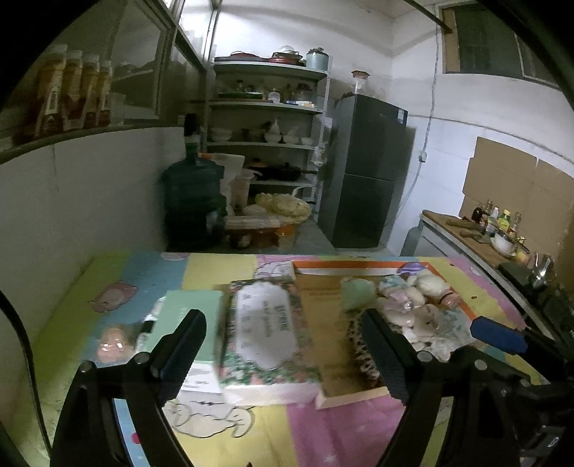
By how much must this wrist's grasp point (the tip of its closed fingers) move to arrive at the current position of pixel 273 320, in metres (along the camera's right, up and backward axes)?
(-0.010, -0.033, -0.079)

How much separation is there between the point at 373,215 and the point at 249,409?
213.8 cm

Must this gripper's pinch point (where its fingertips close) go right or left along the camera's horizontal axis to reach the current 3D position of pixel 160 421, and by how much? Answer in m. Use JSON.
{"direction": "left", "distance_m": 0.035}

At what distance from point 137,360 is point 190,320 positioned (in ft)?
0.119

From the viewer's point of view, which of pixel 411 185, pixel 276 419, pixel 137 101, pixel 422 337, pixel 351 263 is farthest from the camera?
pixel 411 185

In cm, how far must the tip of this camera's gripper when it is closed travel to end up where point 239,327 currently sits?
8.8

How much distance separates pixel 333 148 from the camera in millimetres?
1924

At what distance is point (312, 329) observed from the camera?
0.271 metres

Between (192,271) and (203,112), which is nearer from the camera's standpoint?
(192,271)

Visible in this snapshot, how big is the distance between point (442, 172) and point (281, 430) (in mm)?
2028

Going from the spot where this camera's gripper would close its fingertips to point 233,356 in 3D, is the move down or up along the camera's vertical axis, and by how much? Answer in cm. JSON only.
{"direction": "down", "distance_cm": 5.5}

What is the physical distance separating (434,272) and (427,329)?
0.193m

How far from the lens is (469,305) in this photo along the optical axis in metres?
0.323

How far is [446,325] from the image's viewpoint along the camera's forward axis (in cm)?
21.9

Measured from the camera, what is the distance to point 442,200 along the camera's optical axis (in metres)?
1.469

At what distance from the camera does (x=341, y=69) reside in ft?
5.442

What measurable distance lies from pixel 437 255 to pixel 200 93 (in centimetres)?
225.7

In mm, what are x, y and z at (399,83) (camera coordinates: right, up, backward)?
(1259, 1837, -1655)

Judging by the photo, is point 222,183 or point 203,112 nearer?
point 222,183

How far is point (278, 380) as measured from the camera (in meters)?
0.155

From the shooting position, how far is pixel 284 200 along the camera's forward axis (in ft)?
4.095

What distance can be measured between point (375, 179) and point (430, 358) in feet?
6.740

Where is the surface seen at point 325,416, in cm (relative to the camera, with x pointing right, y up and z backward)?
(4.1, -16.3, -17.1)

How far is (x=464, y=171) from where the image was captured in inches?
47.12

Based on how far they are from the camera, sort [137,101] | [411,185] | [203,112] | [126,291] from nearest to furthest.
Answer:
[126,291], [137,101], [203,112], [411,185]

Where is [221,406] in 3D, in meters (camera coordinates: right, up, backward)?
(-0.062, -0.153, -0.172)

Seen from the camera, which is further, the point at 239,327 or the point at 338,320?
the point at 338,320
